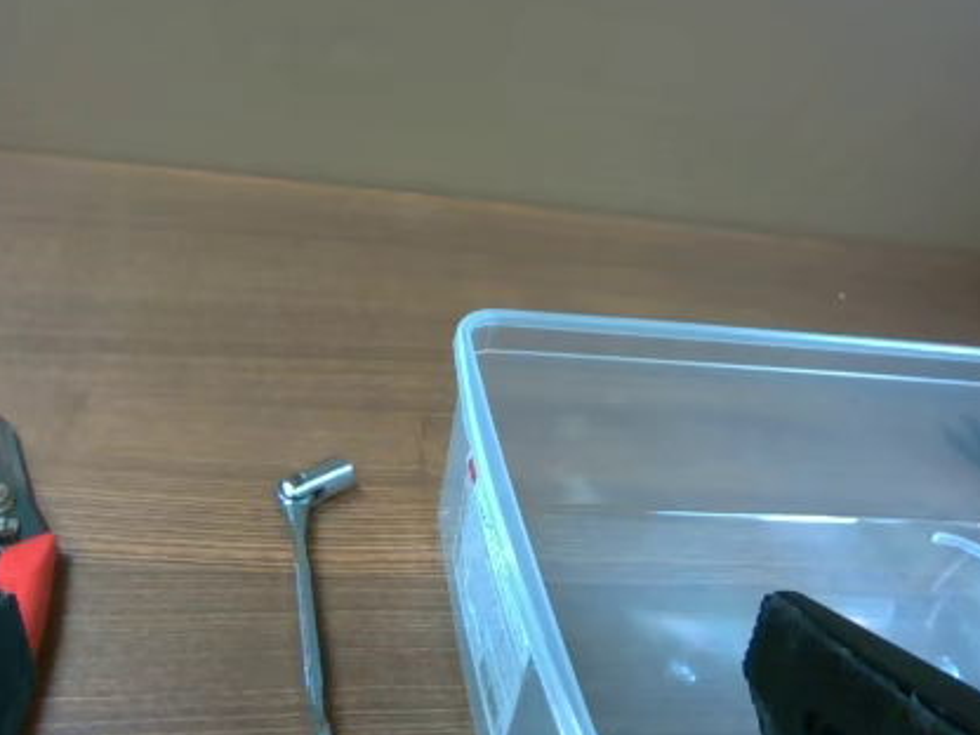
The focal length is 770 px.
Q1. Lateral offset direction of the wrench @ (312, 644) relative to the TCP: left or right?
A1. The answer is left.

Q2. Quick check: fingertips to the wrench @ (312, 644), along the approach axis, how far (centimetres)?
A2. 12.9 cm forward.

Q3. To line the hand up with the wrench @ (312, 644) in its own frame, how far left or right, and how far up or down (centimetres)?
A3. It's 2.9 cm left and 13.9 cm down in the gripper's frame.

